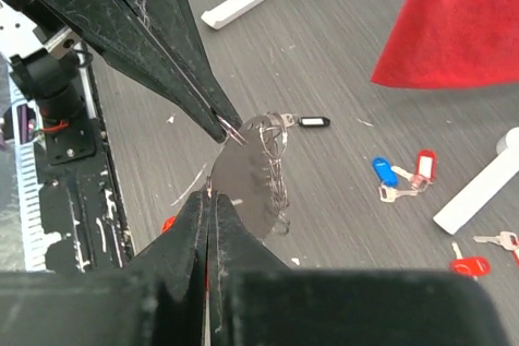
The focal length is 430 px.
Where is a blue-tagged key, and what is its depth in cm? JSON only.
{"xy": [379, 164], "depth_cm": 59.4}
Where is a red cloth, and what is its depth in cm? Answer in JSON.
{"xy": [484, 20], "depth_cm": 43.8}
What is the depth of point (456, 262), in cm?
52.0
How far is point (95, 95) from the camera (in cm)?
69.2
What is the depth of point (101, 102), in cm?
68.4
